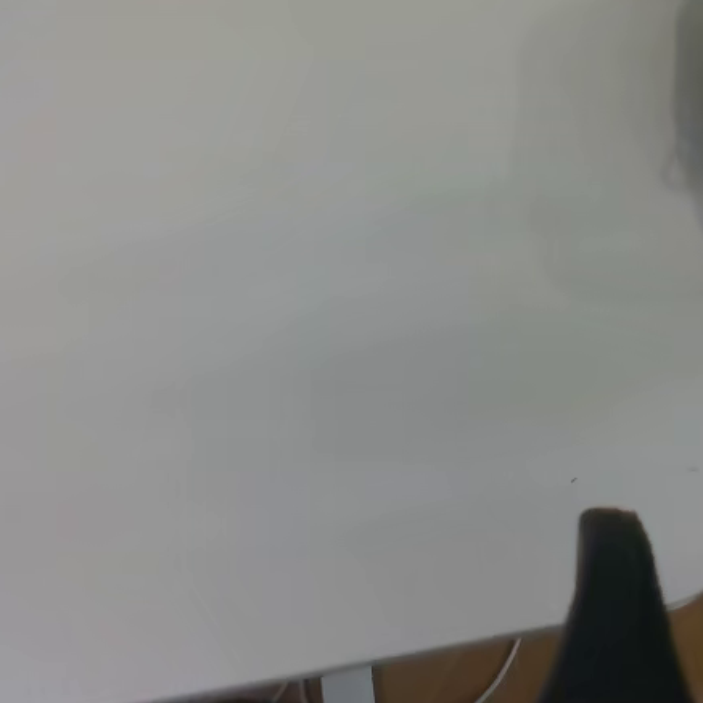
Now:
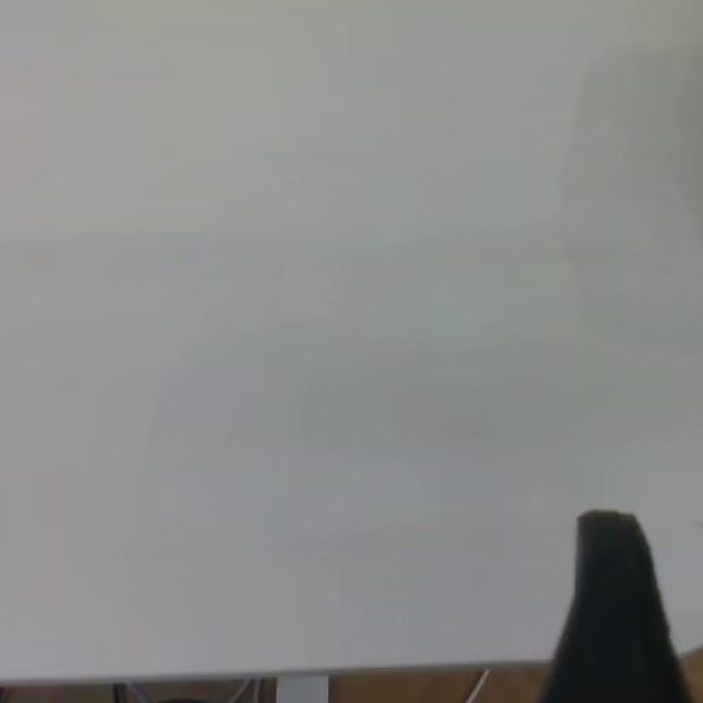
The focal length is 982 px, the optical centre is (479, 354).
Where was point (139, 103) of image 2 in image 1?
[83, 137]
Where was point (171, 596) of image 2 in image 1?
[192, 617]
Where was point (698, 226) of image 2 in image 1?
[654, 174]
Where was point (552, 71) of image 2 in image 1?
[487, 41]
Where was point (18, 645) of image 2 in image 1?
[53, 688]
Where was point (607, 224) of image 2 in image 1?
[563, 187]
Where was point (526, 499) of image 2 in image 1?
[523, 471]
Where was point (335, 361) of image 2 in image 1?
[316, 364]
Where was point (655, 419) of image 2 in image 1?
[637, 373]
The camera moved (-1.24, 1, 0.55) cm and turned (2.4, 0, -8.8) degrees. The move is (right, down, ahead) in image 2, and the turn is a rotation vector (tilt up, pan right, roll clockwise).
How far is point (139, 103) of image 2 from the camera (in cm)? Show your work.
Match in image 1: (83, 137)
Lens distortion: small
Corrected for the turn = (83, 137) rotated by (-2.4, 0, 8.8) degrees = (121, 122)
Shift in y = 122 - 103 = 19 px
Pixels from centre = 122 - 354 = -232 px
Depth = (focal length · move down - pixels from centre · move ahead) / shift = (982 · 1 - (-232) · 0.55) / 19 = (982 - (-127.6)) / 19 = 1109.6 / 19 = 58.4 cm
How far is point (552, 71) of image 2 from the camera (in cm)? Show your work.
Match in image 1: (487, 41)
Lens distortion: small
Corrected for the turn = (487, 41) rotated by (-2.4, 0, 8.8) degrees = (531, 90)
Shift in x = 531 - 552 = -21 px
Pixels from centre = 531 - 479 = 52 px
Depth = (focal length · move right - pixels from centre · move ahead) / shift = (982 · (-1.24) - 52 · 0.55) / (-21) = (-1217.68 - 28.6) / (-21) = -1246.28 / (-21) = 59.3 cm
